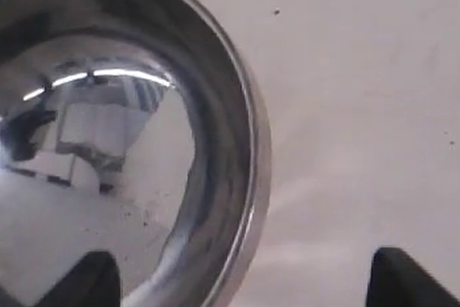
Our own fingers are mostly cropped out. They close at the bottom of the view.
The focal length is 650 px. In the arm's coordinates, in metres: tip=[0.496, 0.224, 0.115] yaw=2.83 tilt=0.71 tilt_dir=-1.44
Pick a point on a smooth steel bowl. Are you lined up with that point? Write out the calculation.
Smooth steel bowl: at (111, 162)
Where the gripper would land if lowered vertically: (349, 302)
Offset right in the picture: about -0.095 m
Offset up in the picture: about 0.054 m
Picture right, in the arm's axes = (cos(yaw), sin(yaw)) = (cos(2.83), sin(2.83)) = (-0.952, 0.307)
Picture up, in the arm's axes = (-sin(yaw), cos(yaw)) = (-0.307, -0.952)
Move = offset right * picture right + offset up * picture up = -0.095 * (-0.952, 0.307) + 0.054 * (-0.307, -0.952) = (0.074, -0.081) m
Goal = tip + move = (0.496, 0.224) + (0.074, -0.081) = (0.570, 0.143) m
Distance to move = sqrt(0.074^2 + (-0.081)^2) = 0.110 m
Lined up (within 0.02 m)? 0.110 >= 0.02, so no
